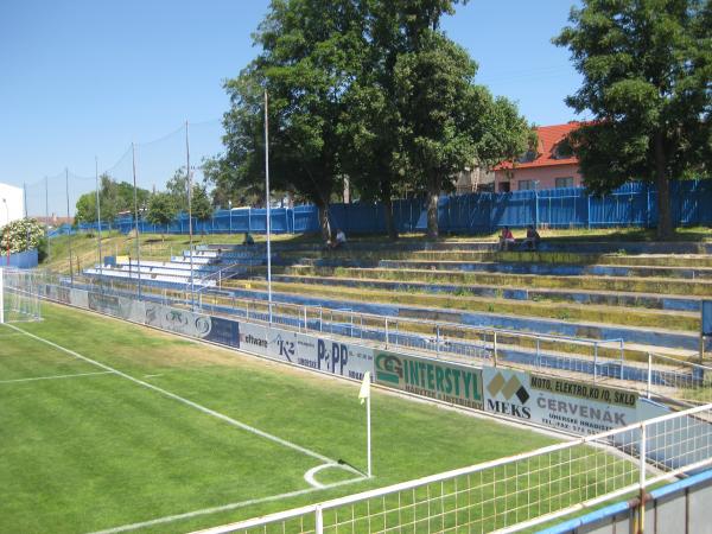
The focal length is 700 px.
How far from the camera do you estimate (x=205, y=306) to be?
34.6 meters

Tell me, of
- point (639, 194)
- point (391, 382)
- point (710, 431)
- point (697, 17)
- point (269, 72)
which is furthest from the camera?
point (269, 72)

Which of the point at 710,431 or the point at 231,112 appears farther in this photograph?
the point at 231,112

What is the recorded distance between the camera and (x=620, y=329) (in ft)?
64.8

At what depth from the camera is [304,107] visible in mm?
35000

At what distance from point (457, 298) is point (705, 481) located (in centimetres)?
1808

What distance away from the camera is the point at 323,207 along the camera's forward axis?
4056cm

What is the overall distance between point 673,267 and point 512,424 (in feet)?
31.6

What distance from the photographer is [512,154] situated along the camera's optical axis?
33.3m

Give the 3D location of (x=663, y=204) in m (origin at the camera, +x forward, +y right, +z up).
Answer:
(24.72, 10.82, 2.19)

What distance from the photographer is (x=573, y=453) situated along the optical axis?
11734mm

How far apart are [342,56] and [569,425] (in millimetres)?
25058

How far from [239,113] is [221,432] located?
24.5m

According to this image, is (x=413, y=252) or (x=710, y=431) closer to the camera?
(x=710, y=431)

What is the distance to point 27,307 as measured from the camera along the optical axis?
3950cm

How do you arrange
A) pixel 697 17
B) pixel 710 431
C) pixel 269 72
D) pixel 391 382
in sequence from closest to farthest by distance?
pixel 710 431 → pixel 391 382 → pixel 697 17 → pixel 269 72

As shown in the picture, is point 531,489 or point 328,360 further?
point 328,360

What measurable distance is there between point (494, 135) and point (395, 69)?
535 centimetres

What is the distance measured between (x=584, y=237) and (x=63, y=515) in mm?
23379

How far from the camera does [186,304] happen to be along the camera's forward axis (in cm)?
3462

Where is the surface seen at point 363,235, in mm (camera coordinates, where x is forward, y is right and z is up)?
(43750, 480, 1955)

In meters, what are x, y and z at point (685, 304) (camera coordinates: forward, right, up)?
(20.39, 9.54, -1.08)

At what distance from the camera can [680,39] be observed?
2270 cm
